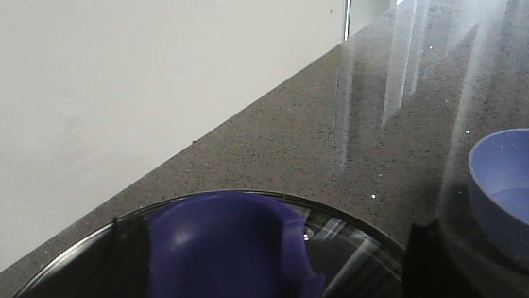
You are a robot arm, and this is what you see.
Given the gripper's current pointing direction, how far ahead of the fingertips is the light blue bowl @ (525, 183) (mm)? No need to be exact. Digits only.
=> 283
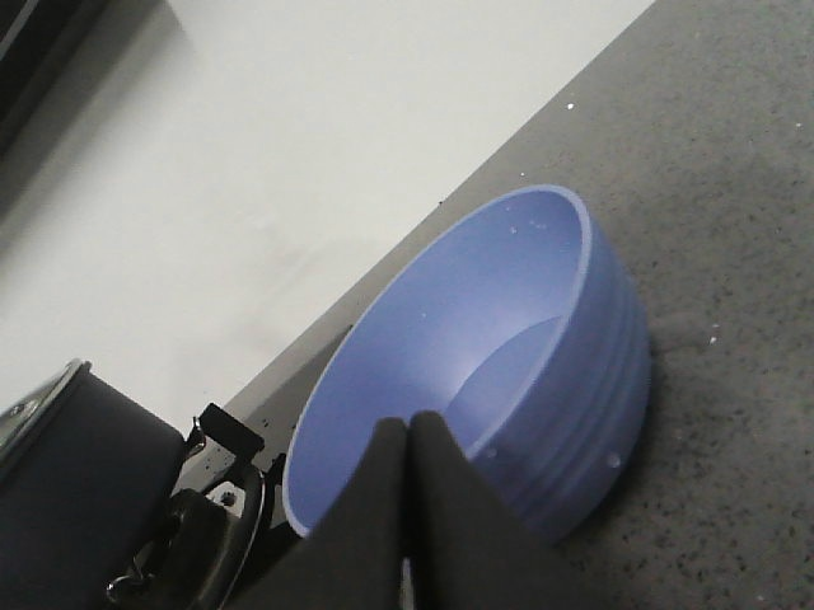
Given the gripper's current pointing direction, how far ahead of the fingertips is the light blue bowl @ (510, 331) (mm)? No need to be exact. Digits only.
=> 173
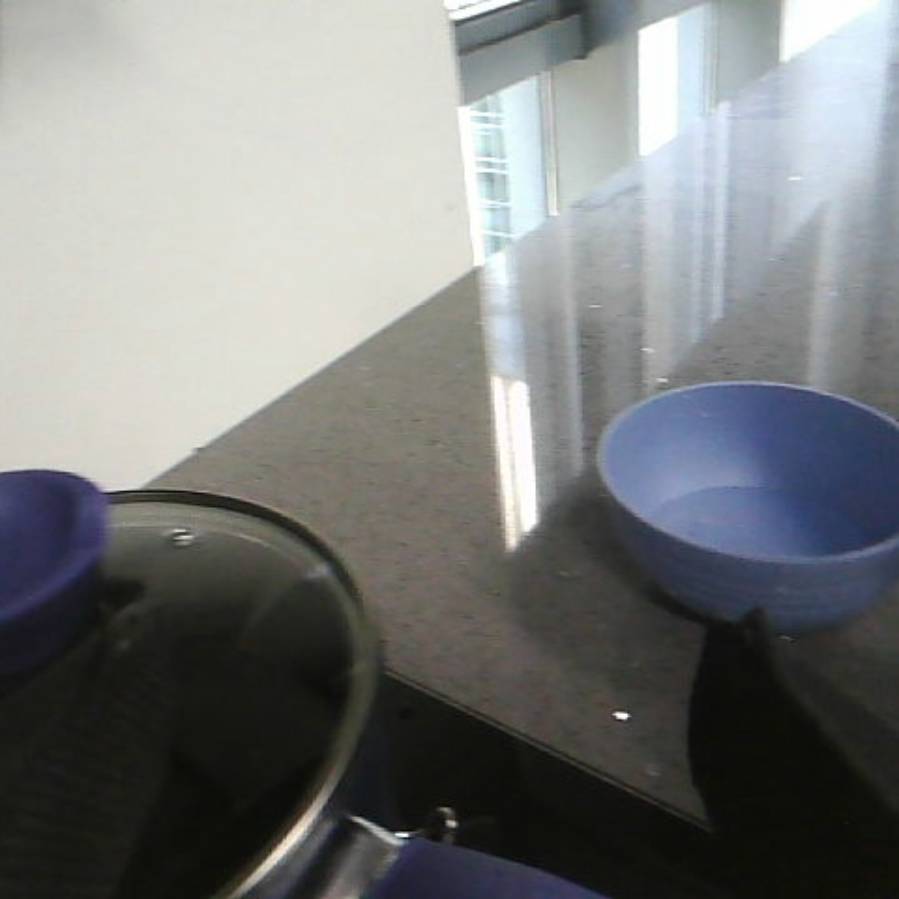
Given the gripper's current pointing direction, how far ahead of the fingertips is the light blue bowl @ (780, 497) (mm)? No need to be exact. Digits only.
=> 335
